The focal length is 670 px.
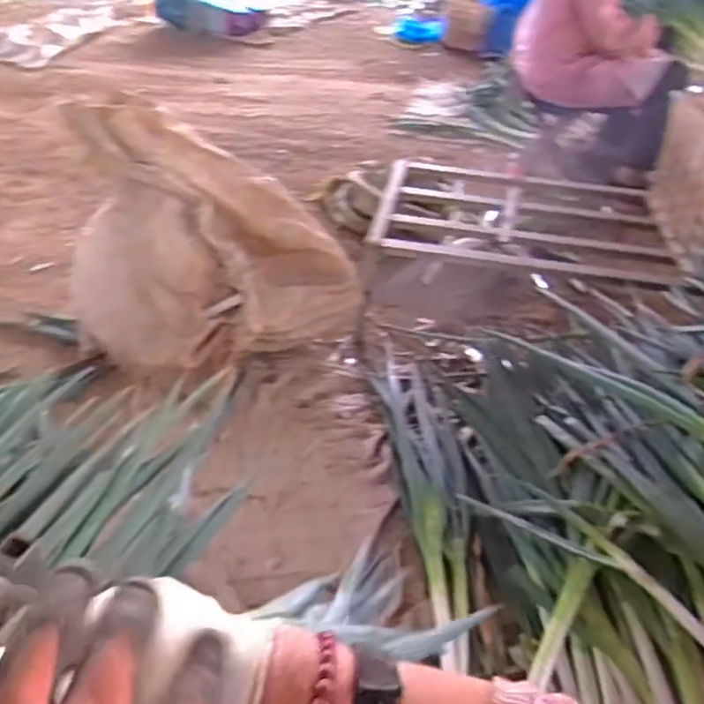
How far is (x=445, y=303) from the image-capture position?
1.80 meters

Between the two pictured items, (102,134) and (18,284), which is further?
(18,284)

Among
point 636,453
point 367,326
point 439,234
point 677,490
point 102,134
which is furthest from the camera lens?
point 439,234

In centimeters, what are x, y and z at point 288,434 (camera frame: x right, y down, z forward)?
(-12.5, 16.3, 132.9)

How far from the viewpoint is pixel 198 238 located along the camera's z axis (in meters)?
1.27

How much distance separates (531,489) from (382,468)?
305 mm

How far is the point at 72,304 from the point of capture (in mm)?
1575

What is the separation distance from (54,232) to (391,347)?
1.06 m

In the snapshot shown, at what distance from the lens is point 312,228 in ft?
4.76

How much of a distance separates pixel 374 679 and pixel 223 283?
1.04 metres

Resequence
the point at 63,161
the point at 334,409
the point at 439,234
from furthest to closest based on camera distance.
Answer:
1. the point at 63,161
2. the point at 439,234
3. the point at 334,409

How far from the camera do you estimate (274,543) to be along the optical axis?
1.08 metres

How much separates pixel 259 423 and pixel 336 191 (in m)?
1.06

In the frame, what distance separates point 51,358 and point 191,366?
1.146 feet

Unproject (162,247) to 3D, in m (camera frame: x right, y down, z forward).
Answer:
(-0.356, -0.197, 1.265)

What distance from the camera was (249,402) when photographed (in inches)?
56.22

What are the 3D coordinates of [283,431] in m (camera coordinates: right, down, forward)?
(-0.137, 0.160, 1.344)

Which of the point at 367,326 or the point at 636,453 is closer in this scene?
the point at 636,453

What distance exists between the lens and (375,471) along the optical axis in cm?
129.3

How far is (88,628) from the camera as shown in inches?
8.15

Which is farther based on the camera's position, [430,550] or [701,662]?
[430,550]

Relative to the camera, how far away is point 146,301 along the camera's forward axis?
1.23 m

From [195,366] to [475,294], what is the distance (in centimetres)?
77.4
